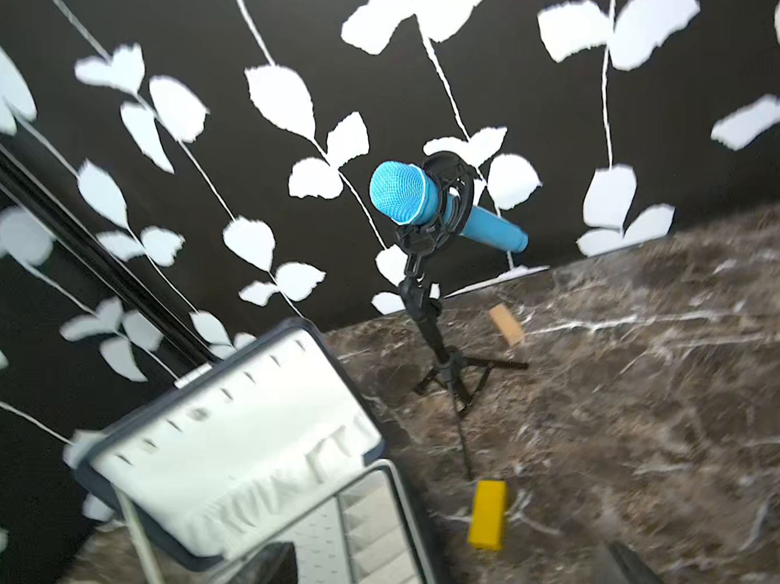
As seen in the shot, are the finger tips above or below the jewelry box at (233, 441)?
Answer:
In the shot, the finger tips are below the jewelry box at (233, 441).
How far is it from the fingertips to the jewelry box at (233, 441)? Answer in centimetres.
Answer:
Around 33.6 centimetres to the jewelry box at (233, 441).
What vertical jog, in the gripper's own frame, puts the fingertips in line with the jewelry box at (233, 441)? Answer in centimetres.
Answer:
It's 15.8 centimetres down in the gripper's frame.
